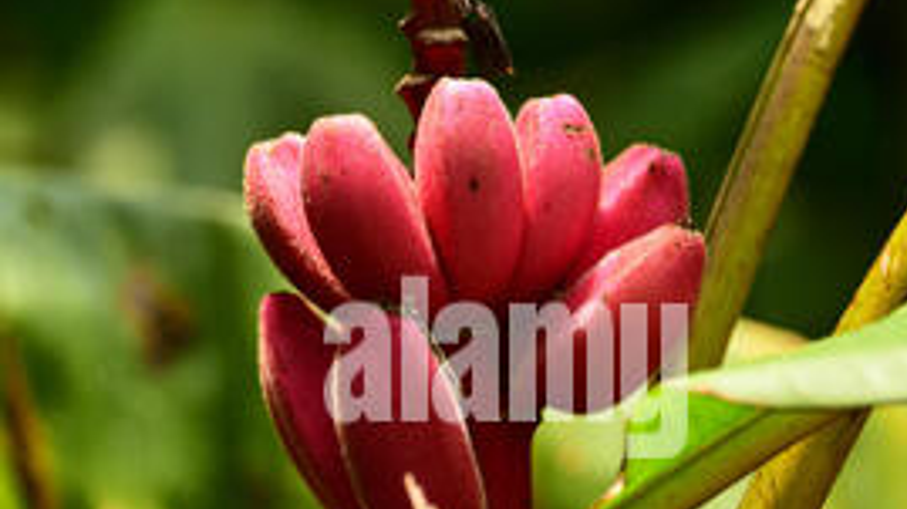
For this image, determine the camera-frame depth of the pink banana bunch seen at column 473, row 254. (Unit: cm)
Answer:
96.7cm.
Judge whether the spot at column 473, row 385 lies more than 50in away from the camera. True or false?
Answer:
False.
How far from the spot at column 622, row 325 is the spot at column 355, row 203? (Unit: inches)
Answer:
3.4in.
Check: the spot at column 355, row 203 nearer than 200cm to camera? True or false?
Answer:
True.
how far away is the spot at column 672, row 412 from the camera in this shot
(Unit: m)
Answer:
0.903m.
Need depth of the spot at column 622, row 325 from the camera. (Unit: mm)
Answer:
961mm.
